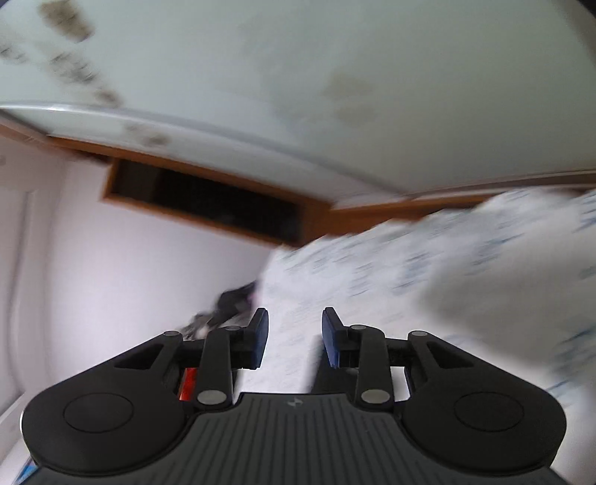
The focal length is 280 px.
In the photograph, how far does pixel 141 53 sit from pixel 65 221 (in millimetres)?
2940

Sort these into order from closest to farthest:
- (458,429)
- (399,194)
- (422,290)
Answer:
(458,429)
(422,290)
(399,194)

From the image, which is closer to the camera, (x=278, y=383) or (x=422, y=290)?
(x=422, y=290)

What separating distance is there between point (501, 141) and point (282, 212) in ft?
10.10

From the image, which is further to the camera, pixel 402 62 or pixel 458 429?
pixel 402 62

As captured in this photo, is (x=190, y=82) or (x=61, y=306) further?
(x=61, y=306)

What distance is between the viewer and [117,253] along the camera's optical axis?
2408 millimetres

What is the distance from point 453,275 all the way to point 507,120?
338 mm

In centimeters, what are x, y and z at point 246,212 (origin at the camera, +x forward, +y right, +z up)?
(315.6, -58.0, 45.5)

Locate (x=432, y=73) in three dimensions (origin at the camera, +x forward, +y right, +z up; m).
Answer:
(0.269, 0.172, 0.226)

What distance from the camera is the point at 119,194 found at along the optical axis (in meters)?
2.45

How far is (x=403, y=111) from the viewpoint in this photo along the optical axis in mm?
394

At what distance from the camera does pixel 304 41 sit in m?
0.29

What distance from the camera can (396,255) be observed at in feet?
0.68

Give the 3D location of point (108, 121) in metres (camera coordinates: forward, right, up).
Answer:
(0.846, -0.757, 0.526)

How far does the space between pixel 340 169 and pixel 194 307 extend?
224.6cm

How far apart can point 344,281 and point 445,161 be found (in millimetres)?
435

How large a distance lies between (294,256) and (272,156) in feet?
1.76

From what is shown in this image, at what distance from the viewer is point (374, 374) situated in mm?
68

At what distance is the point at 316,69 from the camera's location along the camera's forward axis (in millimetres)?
354

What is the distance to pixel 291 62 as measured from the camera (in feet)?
1.15

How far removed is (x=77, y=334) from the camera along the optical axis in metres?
2.32

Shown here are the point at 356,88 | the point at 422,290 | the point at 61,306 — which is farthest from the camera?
the point at 61,306
